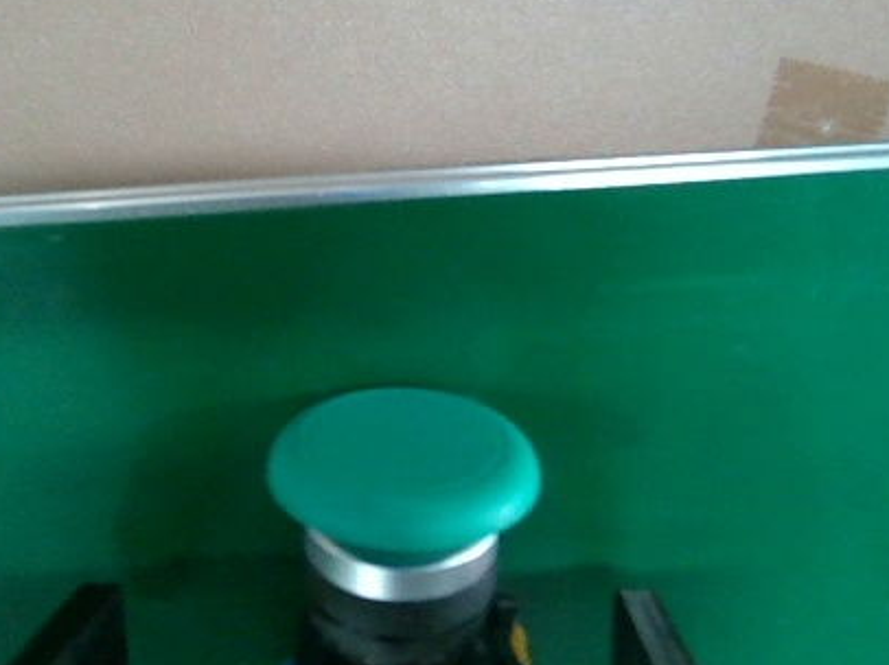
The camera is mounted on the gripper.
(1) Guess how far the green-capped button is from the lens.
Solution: About 13.0 centimeters from the camera.
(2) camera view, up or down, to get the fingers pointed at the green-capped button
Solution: The gripper should go up.
